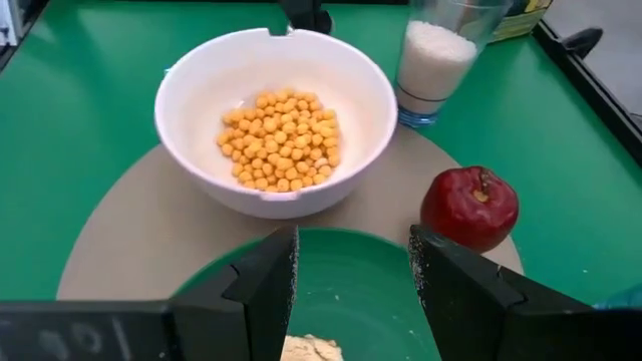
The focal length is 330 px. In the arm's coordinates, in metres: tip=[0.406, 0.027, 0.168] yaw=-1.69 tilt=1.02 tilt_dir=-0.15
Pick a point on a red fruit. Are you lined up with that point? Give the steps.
Red fruit: at (471, 205)
Going straight down, the gripper lands at: (330, 336)
Offset right in the picture ≈ 0.097 m
Offset up in the picture ≈ 0.076 m
Picture right, in the arm's axes = (cos(yaw), sin(yaw)) = (cos(-1.69), sin(-1.69)) = (-0.119, -0.993)
Picture up, in the arm's axes = (-sin(yaw), cos(yaw)) = (0.993, -0.119)
Move = offset right * picture right + offset up * picture up = 0.097 * (-0.119, -0.993) + 0.076 * (0.993, -0.119) = (0.064, -0.105) m
Goal = tip + move = (0.406, 0.027) + (0.064, -0.105) = (0.470, -0.078) m
Length of the move = sqrt(0.064^2 + (-0.105)^2) = 0.123 m
Lined up (within 0.02 m)? 0.123 >= 0.02, so no
